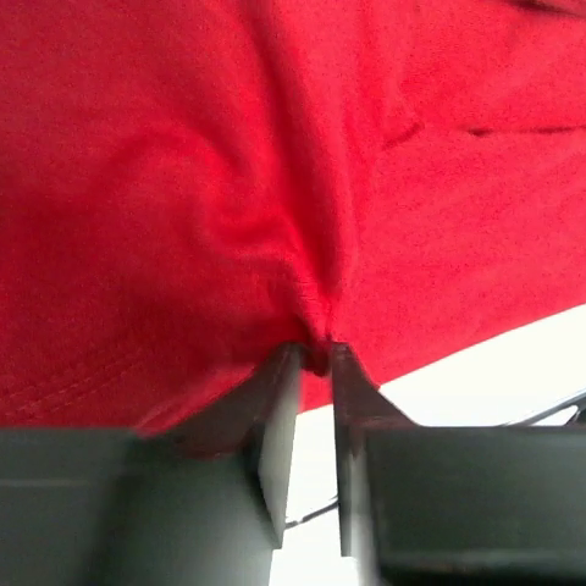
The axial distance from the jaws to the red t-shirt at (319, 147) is 3 cm.
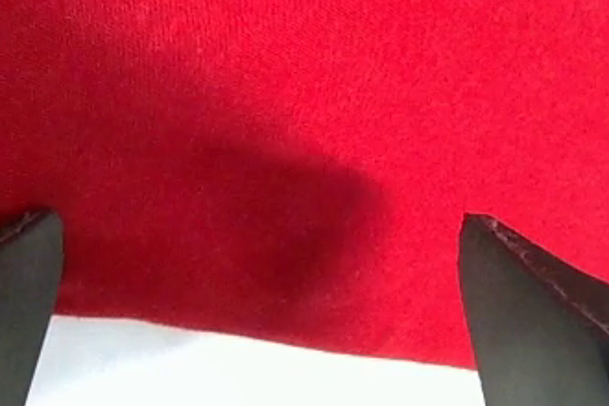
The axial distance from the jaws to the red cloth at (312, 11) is 3 cm.
